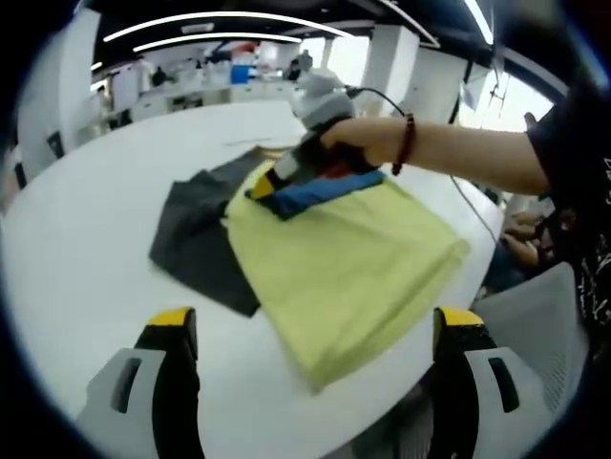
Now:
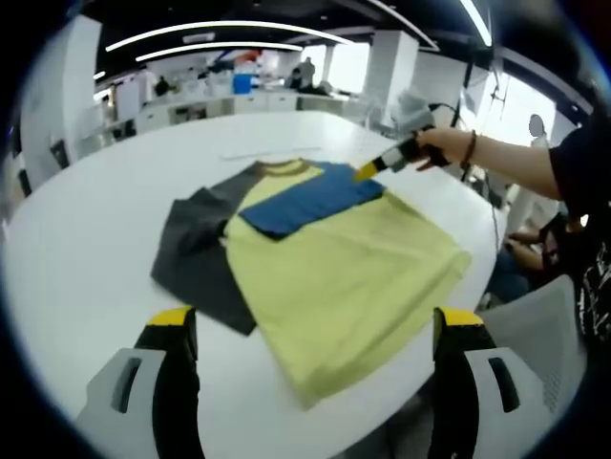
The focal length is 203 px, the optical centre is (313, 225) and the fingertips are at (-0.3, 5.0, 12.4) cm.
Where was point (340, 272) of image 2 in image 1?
[343, 255]
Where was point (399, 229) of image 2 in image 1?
[399, 215]
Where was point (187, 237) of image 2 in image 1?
[187, 218]
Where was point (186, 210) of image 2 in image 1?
[186, 192]
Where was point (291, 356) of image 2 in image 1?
[297, 338]
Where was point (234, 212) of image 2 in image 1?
[234, 194]
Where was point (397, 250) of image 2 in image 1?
[398, 235]
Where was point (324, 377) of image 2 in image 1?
[331, 359]
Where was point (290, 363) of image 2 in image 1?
[296, 346]
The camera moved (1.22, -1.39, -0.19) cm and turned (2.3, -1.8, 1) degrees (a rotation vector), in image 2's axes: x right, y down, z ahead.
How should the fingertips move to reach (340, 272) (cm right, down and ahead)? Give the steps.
Match in image 1: (343, 255)
Lens distortion: small
Corrected for the turn = (343, 255) rotated by (-2.3, 1.8, -1) degrees = (350, 263)
Parallax in x = 350 - 340 = 10 px
Pixels from centre = 350 - 313 = 37 px
Depth = (focal length · move right - pixels from centre · move ahead) / parallax = (203 · 1.22 - 37 · (-0.19)) / 10 = (247.66 - (-7.03)) / 10 = 254.69 / 10 = 25.5 cm
Right of the camera ≈ 3.6 cm
Down from the camera ≈ 6.1 cm
Offset = (right, down, depth) - fingertips = (3.6, 6.1, 25.5) - (-0.3, 5.0, 12.4) = (3.9, 1.1, 13.1) cm
Is that point where the fingertips would close? no
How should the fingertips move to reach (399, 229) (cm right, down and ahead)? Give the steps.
Match in image 1: (399, 215)
Lens distortion: small
Corrected for the turn = (399, 215) rotated by (-2.3, 1.8, -1) degrees = (406, 222)
Parallax in x = 406 - 399 = 7 px, too small to triangulate
Depth by eye ≈ 32.8 cm
Right of the camera ≈ 14.9 cm
Down from the camera ≈ 0.6 cm
Offset = (right, down, depth) - fingertips = (14.9, 0.6, 32.8) - (-0.3, 5.0, 12.4) = (15.2, -4.4, 20.4) cm
Is that point where the fingertips would close? no
